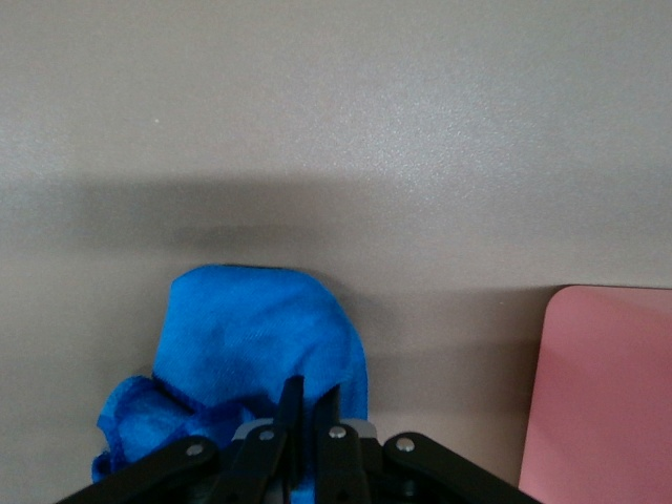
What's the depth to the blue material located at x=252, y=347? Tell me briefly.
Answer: In camera coordinates, the blue material located at x=252, y=347 has a depth of 15.9 cm.
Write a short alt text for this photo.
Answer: Black gripper at a blue cloth, pink object nearby
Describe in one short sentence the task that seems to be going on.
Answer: The gripper seems to be picking up or moving a blue cloth on a grey surface.
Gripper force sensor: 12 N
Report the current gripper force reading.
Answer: 12 N
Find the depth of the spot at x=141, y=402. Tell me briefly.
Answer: The spot at x=141, y=402 has a depth from the camera of 16.3 cm.
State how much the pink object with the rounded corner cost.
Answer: Can't tell its price from the photo
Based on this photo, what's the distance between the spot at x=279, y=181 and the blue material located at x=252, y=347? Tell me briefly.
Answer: Going straight from the spot at x=279, y=181 to the blue material located at x=252, y=347 covers 6.8 cm.
